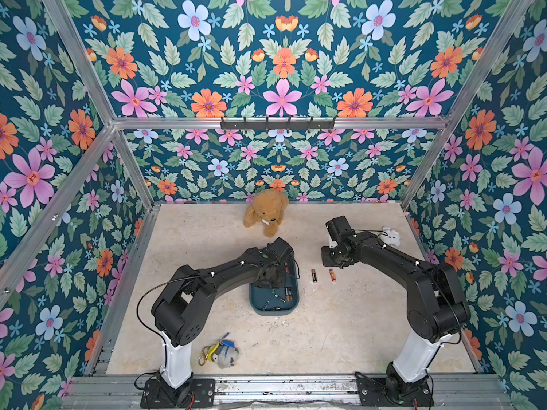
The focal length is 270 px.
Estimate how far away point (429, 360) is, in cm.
58.5
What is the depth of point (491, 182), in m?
0.803
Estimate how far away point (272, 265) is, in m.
0.690
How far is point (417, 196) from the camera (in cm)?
118.7
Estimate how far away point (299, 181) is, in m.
1.187
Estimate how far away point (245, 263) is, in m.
0.633
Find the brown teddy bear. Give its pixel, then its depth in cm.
(267, 208), 97.8 cm
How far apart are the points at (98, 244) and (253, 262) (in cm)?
61.2
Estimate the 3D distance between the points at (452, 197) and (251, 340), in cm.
86.9
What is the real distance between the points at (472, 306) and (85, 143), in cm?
136.2
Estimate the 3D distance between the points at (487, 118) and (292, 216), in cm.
72.4
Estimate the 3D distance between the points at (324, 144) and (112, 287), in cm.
97.7
